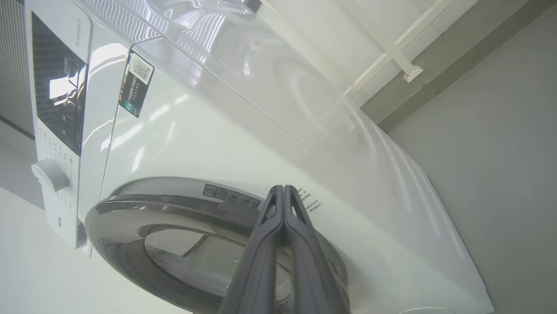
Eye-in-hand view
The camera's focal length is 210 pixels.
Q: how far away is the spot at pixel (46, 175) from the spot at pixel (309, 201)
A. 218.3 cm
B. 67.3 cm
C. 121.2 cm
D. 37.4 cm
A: D.
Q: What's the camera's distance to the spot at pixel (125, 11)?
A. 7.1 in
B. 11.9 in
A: A.
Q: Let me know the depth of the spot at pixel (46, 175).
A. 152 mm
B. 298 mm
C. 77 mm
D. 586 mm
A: B.
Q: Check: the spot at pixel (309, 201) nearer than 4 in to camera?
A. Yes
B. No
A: B.
